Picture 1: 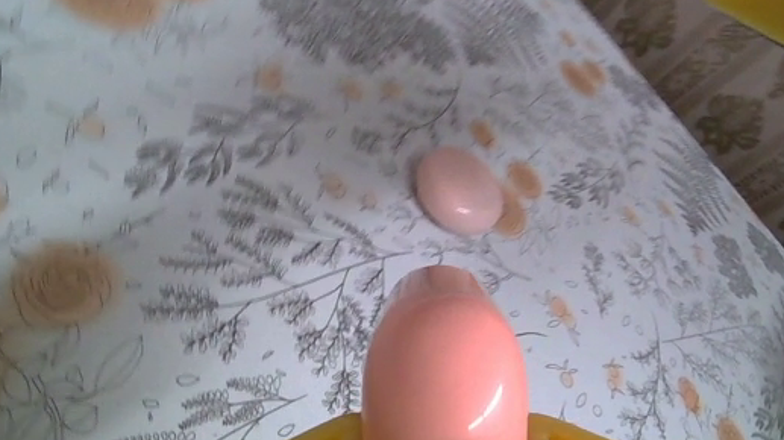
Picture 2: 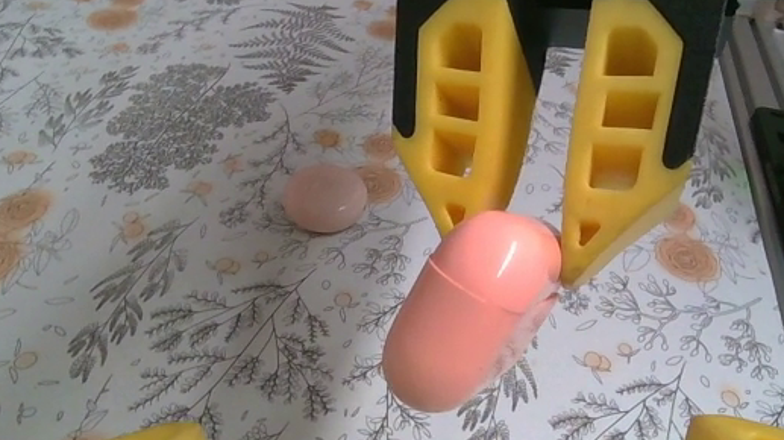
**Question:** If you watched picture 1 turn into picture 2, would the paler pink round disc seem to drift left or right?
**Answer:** left

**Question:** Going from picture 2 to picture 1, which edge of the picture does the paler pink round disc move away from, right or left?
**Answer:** left

